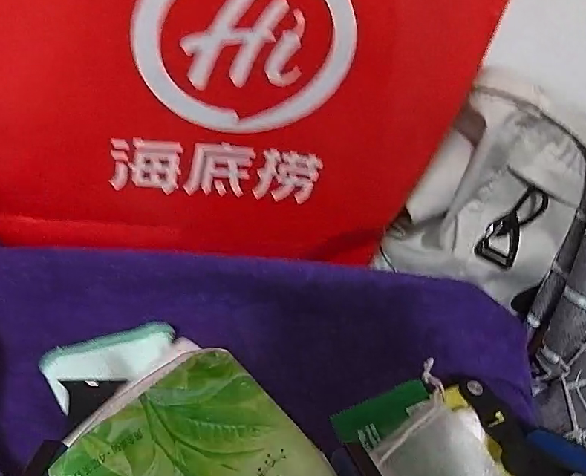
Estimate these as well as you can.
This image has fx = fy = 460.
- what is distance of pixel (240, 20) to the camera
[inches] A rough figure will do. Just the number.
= 6
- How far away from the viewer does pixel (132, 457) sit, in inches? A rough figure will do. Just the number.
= 3
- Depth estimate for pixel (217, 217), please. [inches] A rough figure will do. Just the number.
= 9
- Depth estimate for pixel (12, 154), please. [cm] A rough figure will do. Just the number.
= 17
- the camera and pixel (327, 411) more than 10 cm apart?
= Yes.
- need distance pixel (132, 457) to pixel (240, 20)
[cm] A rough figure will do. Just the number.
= 15
